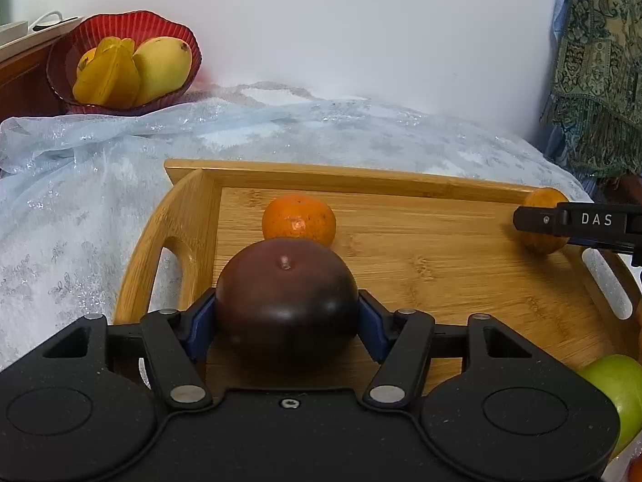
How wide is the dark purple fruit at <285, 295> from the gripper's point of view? Something like 53 mm.
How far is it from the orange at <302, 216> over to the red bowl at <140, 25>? The distance is about 438 mm.
